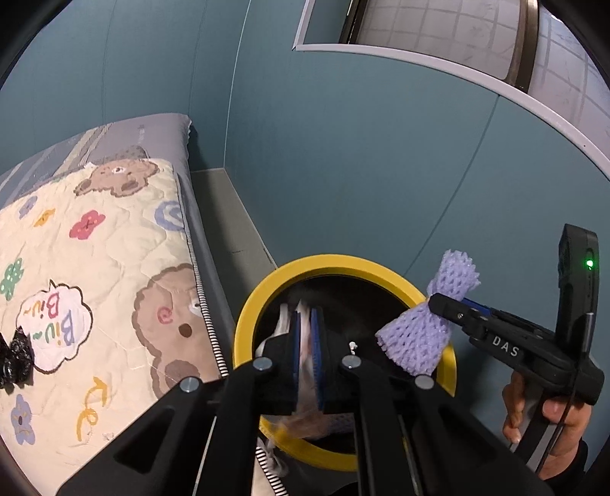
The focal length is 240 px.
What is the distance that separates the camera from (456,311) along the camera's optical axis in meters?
0.16

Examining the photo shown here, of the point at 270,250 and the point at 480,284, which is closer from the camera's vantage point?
the point at 480,284

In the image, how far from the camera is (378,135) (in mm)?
410

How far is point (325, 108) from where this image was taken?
52.1 cm

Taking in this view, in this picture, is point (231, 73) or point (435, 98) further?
point (231, 73)

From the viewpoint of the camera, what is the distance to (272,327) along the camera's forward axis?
0.872 feet

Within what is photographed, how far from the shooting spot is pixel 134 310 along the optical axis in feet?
0.73

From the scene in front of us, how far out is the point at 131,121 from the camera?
34.79 inches

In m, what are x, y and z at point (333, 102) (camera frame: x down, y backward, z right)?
(-0.395, -0.490, 0.074)

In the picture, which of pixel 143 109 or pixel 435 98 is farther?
pixel 143 109

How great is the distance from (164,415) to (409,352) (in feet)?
0.62

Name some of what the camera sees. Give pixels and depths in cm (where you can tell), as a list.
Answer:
- yellow-rimmed bin (336, 265): 31.6 cm
- white scrap (305, 363)
- white-framed window (445, 45)
- cream quilt (114, 267): 25.4 cm
- teal wall (343, 153): 51.5 cm

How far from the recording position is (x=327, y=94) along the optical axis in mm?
500

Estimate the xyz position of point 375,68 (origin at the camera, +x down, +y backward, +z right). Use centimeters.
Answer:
(-39.9, -35.1, 14.8)

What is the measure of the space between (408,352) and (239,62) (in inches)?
61.99

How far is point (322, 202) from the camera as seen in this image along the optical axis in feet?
2.08

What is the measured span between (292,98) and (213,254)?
727 mm

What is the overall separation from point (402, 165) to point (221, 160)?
4.893ft
